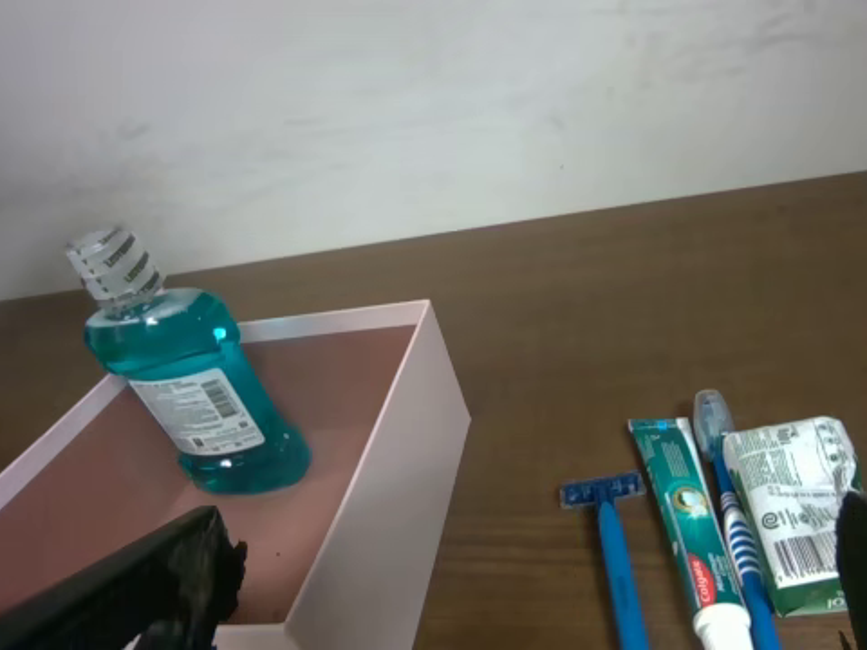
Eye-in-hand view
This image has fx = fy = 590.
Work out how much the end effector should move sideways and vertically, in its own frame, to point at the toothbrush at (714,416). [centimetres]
10.6 cm to the right and 10.1 cm down
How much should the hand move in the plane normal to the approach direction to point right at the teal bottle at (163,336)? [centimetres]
17.5 cm to the left and 5.7 cm down
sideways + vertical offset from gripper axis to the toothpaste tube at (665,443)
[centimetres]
8.1 cm to the right and 11.6 cm down
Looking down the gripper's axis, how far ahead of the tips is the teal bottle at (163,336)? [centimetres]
approx. 19.0 cm
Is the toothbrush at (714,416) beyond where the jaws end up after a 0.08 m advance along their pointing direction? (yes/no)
yes
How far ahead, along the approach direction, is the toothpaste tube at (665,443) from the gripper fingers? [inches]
approx. 7.3 in
